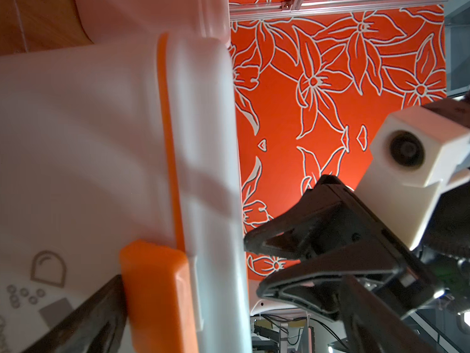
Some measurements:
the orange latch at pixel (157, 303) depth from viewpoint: 77 millimeters
